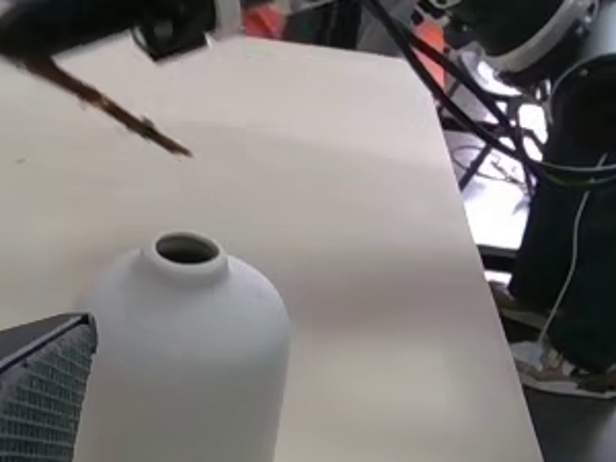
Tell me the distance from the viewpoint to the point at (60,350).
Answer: Measured from the camera, the point at (60,350) is 90 mm away.
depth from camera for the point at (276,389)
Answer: The camera is separated from the point at (276,389) by 244 mm.
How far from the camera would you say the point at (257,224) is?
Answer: In this image, the depth of the point at (257,224) is roughly 434 mm.
